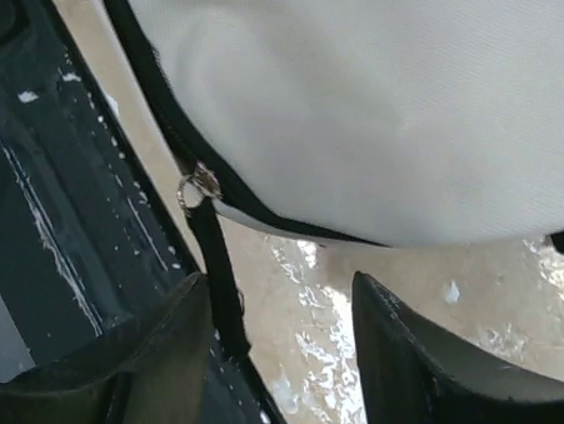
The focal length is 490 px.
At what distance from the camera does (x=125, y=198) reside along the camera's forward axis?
0.882 ft

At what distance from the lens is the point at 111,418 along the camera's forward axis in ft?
0.208

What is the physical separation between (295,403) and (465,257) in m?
0.115

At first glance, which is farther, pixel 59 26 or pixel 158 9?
pixel 59 26

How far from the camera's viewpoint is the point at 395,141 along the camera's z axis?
0.413ft

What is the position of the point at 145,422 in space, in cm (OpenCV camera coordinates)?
(-2.2, 3.4, 7.8)

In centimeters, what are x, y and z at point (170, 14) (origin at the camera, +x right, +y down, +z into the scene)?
(-3.2, -5.7, 14.3)

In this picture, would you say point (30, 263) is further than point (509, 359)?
Yes

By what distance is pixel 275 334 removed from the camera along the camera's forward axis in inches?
10.09

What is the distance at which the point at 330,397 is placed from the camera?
251 millimetres

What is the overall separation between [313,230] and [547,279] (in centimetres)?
14.8

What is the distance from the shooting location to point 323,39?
0.128m

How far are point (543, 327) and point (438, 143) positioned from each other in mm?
149

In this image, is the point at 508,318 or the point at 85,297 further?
the point at 85,297

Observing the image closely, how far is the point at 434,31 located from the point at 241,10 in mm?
51

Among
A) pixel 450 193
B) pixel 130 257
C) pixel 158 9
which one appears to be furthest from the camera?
pixel 130 257

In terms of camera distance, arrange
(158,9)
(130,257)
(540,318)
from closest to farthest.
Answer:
1. (158,9)
2. (540,318)
3. (130,257)

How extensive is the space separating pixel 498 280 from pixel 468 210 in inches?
4.95

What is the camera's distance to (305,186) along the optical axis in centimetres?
13.3

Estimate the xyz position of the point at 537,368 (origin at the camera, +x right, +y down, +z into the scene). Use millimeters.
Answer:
(120, 74, 227)

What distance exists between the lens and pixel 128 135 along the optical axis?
0.269 meters

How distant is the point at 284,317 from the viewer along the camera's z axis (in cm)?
25.5

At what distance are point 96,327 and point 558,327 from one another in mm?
236
